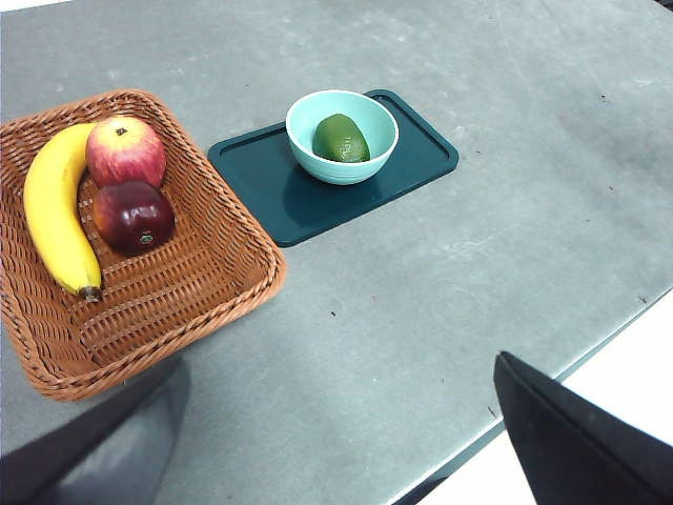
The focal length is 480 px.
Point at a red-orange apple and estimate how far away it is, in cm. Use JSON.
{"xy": [124, 150], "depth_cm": 42.2}
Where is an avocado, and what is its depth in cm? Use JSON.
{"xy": [342, 138], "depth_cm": 50.0}
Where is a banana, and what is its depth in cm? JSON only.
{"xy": [53, 205], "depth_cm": 40.7}
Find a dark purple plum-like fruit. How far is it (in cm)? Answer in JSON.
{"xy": [133, 216], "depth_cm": 40.0}
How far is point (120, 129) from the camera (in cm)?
43.0
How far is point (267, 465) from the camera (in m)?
0.355
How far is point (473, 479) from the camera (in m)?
0.369
